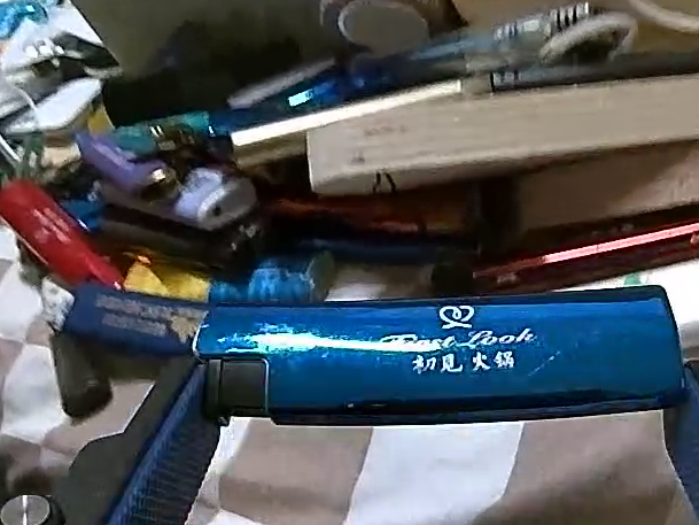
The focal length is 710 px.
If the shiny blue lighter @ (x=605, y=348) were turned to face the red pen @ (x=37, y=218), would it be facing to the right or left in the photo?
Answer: Left
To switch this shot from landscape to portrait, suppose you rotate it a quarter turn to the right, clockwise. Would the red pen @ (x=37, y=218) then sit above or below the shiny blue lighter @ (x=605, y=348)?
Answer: Above
